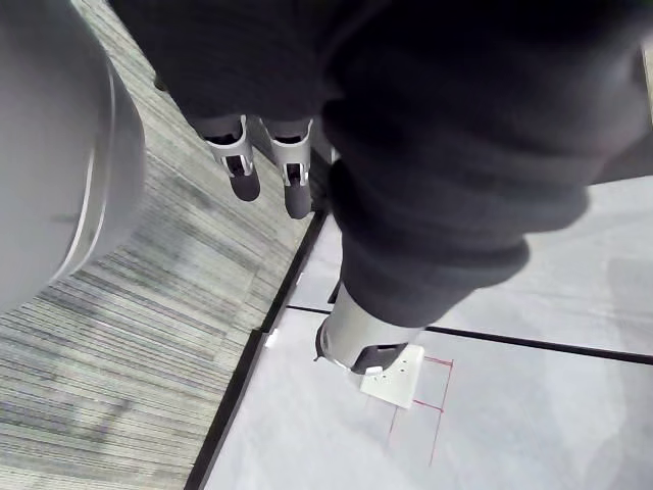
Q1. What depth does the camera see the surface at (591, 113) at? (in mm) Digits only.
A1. 38

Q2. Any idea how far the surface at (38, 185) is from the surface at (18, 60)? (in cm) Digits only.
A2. 3.0

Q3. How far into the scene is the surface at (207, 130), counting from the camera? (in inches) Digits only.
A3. 4.8

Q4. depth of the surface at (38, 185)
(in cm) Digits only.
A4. 7.9

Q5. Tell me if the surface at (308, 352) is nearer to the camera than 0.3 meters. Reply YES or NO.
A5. NO

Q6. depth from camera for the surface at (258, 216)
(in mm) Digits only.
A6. 702

